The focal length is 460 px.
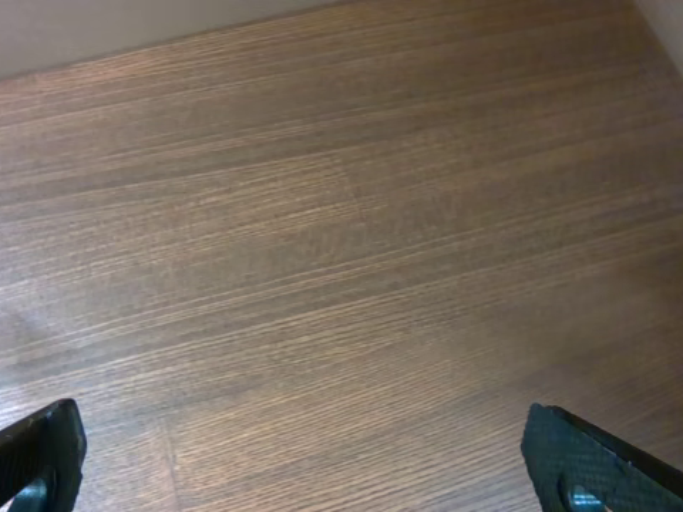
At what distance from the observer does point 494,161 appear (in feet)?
1.246

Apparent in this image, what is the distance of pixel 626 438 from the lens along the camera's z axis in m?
0.324

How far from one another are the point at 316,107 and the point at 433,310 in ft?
0.613

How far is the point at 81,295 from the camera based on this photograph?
1.011 feet

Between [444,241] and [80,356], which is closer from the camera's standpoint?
[80,356]

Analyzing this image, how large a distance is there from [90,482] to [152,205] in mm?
188

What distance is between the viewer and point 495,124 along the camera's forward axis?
1.283ft

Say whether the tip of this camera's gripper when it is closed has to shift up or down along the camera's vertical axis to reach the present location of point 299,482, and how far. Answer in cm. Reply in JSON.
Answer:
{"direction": "down", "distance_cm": 10.8}

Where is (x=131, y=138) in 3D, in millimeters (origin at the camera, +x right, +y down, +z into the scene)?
(-163, -91, 349)

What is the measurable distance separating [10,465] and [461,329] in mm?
298

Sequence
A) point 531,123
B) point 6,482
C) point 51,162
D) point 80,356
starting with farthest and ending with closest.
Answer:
point 531,123
point 51,162
point 80,356
point 6,482

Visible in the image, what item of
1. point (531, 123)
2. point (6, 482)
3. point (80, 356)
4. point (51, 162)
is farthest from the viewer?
point (531, 123)

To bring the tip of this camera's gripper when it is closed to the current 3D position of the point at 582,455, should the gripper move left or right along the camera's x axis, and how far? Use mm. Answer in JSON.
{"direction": "right", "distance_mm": 46}

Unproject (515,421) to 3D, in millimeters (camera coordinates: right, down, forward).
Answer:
(117, 112, 317)

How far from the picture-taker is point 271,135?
0.363m

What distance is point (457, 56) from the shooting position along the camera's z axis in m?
0.410

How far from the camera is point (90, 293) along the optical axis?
30.9 centimetres

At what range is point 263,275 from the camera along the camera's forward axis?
32.8 cm

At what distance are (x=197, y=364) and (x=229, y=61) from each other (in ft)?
0.813

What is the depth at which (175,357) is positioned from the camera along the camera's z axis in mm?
303

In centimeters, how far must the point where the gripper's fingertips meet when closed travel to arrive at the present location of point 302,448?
22.1

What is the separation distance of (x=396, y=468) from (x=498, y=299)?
0.456 feet

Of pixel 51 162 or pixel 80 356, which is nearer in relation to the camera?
pixel 80 356

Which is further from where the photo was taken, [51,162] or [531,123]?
[531,123]

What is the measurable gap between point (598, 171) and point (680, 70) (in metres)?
0.148

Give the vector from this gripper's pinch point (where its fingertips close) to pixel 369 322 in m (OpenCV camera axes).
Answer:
(0.024, 0.012, 0.232)

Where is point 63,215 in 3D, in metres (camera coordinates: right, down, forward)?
(-0.203, -0.030, 0.323)
